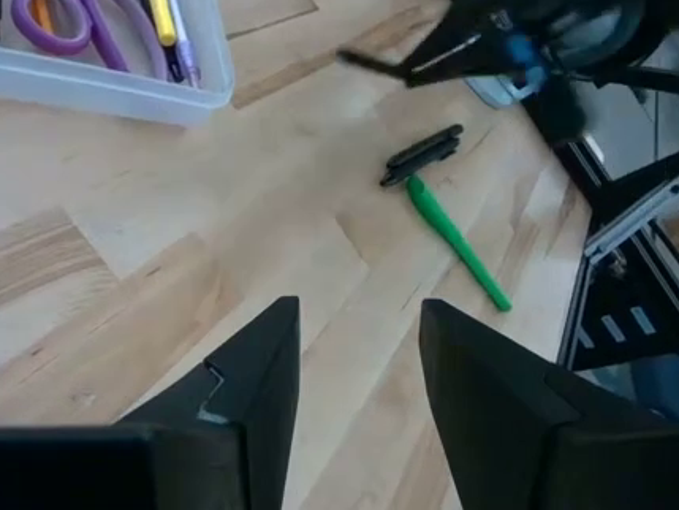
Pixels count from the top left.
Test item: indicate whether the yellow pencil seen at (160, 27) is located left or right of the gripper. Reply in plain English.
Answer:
Relative to the end effector, the yellow pencil seen at (160, 27) falls on the left.
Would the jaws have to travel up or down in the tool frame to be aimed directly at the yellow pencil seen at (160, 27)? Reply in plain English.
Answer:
To aim directly at the yellow pencil seen at (160, 27), the end effector must shift, in its own frame, up.
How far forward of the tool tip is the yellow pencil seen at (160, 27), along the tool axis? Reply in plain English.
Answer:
Along where the gripper points, the separation between its tips and the yellow pencil seen at (160, 27) is 8.0 inches.
